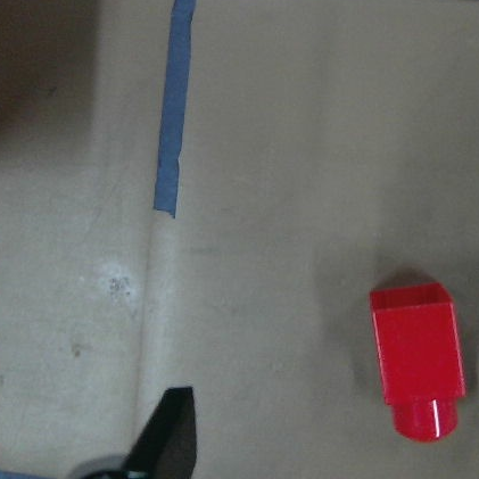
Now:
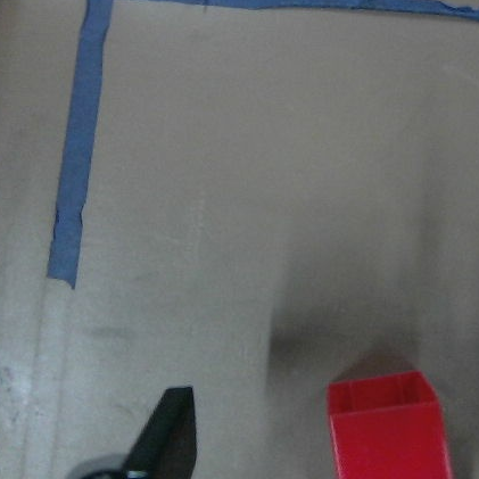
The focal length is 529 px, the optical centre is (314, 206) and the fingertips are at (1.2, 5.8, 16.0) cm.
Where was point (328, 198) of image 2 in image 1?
[370, 148]
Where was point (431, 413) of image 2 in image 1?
[447, 312]
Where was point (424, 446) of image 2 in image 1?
[442, 334]
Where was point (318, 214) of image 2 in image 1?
[362, 161]
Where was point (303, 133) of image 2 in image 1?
[351, 96]
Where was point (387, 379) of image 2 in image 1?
[414, 288]
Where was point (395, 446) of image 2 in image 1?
[420, 334]
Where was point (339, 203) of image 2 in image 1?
[379, 152]
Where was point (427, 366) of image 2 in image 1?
[446, 280]
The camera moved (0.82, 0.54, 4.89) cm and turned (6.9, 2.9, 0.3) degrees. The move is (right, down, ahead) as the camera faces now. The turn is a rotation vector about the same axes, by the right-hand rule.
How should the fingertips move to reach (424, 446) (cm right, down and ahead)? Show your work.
Same point in image 1: (442, 334)
Lens distortion: small
Corrected for the turn = (442, 334) rotated by (-6.9, -2.9, -0.3) degrees = (419, 401)
Disparity in y = 401 − 446 = -45 px
Pixels from centre = 401 − 206 = 195 px
Depth = (focal length × move down − pixels from centre × move ahead) ÷ disparity = (529 × 0.54 − 195 × 4.89) ÷ (-45) = (285.66 − 953.55) ÷ (-45) = -667.89 ÷ (-45) = 14.8 cm
Right of the camera = (x − centre x) × depth ÷ focal length = (424 − 314) × 14.8 ÷ 529 = 3.1 cm
Down from the camera = (y − centre y) × depth ÷ focal length = (446 − 206) × 14.8 ÷ 529 = 6.7 cm
From the fingertips = (right, down, depth) − fingertips = (3.1, 6.7, 14.8) − (1.2, 5.8, 16.0) = (1.9, 0.9, -1.2) cm
Would the fingertips close on that exact spot? yes
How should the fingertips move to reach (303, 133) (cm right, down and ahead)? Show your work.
Same point in image 1: (351, 96)
Lens distortion: small
Corrected for the turn = (351, 96) rotated by (-6.9, -2.9, -0.3) degrees = (323, 161)
Disparity in y = 161 − 133 = 28 px
Pixels from centre = 161 − 206 = -45 px
Depth = (focal length × move down − pixels from centre × move ahead) ÷ disparity = (529 × 0.54 − (-45) × 4.89) ÷ 28 = (285.66 − (-220.05)) ÷ 28 = 505.71 ÷ 28 = 18.1 cm
Right of the camera = (x − centre x) × depth ÷ focal length = (303 − 314) × 18.1 ÷ 529 = -0.4 cm
Down from the camera = (y − centre y) × depth ÷ focal length = (133 − 206) × 18.1 ÷ 529 = -2.5 cm
From the fingertips = (right, down, depth) − fingertips = (-0.4, -2.5, 18.1) − (1.2, 5.8, 16.0) = (-1.6, -8.3, 2.1) cm
Would the fingertips close on that exact spot? no
